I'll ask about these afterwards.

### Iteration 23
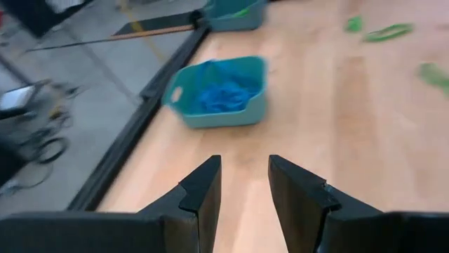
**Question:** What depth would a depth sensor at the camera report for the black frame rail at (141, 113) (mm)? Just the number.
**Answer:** 422

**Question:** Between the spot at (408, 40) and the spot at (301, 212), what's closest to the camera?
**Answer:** spot at (301, 212)

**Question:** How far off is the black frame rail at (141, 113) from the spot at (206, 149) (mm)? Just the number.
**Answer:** 164


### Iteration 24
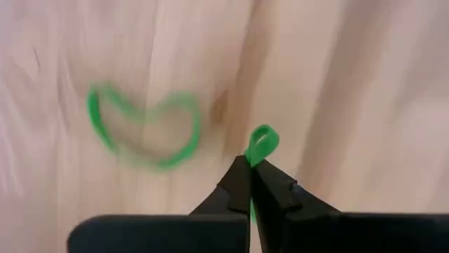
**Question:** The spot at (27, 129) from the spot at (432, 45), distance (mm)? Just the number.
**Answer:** 225

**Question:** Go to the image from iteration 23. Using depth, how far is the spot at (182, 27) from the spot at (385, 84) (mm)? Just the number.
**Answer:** 3000

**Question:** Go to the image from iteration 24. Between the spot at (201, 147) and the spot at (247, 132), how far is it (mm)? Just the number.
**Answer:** 28


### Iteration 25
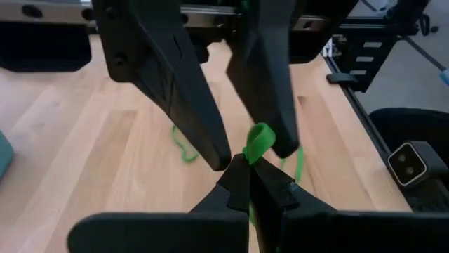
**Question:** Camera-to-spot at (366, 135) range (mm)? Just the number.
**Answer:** 353


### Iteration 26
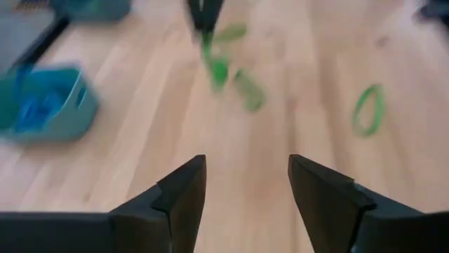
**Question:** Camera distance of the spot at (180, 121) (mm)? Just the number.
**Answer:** 319

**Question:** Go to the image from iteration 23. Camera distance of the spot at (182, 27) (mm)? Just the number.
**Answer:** 2936

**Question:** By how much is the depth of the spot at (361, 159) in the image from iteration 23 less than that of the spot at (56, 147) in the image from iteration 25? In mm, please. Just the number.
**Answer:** 66

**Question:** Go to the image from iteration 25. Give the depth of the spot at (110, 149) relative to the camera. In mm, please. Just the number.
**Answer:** 329

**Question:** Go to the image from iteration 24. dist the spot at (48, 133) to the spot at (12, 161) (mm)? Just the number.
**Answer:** 28

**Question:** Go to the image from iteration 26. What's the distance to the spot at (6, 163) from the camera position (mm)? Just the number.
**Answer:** 321

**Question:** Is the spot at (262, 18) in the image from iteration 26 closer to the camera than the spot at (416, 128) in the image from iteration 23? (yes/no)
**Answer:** No.

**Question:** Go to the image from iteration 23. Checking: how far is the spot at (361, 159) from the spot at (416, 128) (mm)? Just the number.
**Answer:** 80

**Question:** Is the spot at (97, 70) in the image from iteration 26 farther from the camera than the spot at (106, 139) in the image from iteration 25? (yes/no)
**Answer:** Yes.

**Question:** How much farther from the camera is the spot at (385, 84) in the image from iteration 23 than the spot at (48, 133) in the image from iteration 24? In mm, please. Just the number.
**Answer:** 203

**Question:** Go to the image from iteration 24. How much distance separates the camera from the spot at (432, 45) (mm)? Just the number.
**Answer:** 122

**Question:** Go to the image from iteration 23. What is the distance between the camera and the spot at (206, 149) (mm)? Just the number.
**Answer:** 338

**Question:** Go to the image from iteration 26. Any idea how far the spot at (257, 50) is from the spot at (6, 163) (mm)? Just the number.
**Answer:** 413

